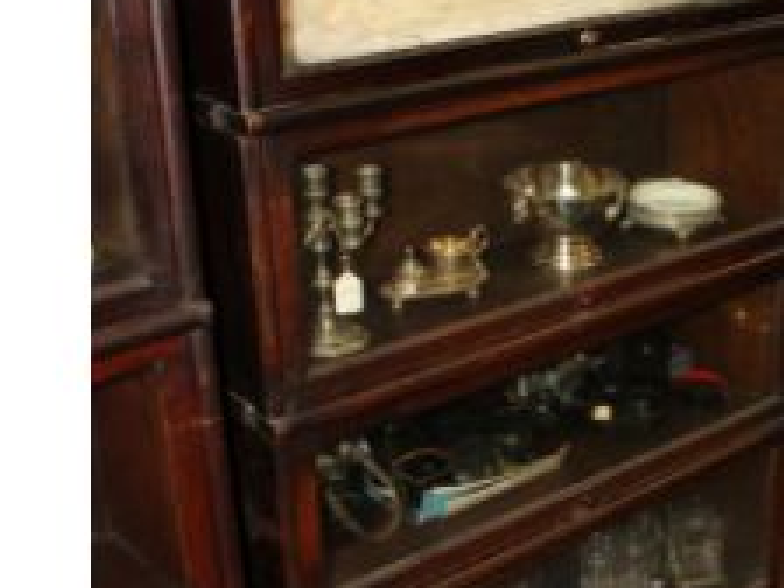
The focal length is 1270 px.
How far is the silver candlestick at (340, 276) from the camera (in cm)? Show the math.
Opposite edges: (325, 163), (325, 360)
Actual size ≈ 23.3 cm
Apparent size = 360 - 163 = 197 px
Depth = focal length * actual size / apparent size = 1270 * 23.3 / 197 = 150.2 cm
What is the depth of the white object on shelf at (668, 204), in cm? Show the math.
Opposite edges: (627, 194), (722, 218)
Actual size ≈ 14.2 cm
Apparent size = sqrt((722 - 627)^2 + (218 - 194)^2) = 98 px
Depth = focal length * actual size / apparent size = 1270 * 14.2 / 98 = 184.0 cm
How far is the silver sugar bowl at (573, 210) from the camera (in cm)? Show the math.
Opposite edges: (504, 184), (628, 184)
Actual size ≈ 17.4 cm
Apparent size = 628 - 504 = 124 px
Depth = focal length * actual size / apparent size = 1270 * 17.4 / 124 = 178.2 cm
